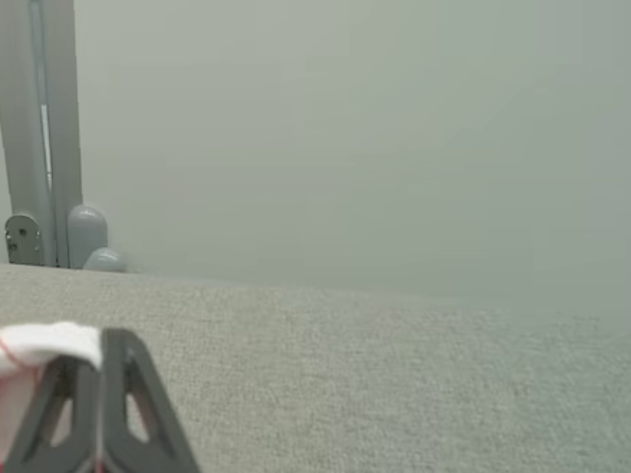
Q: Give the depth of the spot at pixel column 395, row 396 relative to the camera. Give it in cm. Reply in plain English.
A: Seen from the camera, the spot at pixel column 395, row 396 lies at a depth of 28.6 cm.
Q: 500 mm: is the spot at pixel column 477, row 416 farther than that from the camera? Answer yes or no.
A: no
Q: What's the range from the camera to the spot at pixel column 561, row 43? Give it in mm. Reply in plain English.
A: The range from the camera to the spot at pixel column 561, row 43 is 553 mm.
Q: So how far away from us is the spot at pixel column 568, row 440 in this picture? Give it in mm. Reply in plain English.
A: Along the camera's viewing axis, the spot at pixel column 568, row 440 is 279 mm out.
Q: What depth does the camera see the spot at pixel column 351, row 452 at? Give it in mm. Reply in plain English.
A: Measured from the camera, the spot at pixel column 351, row 452 is 255 mm away.
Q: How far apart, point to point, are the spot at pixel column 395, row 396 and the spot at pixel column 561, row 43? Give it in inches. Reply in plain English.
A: The direct distance between the spot at pixel column 395, row 396 and the spot at pixel column 561, row 43 works out to 13.7 in.
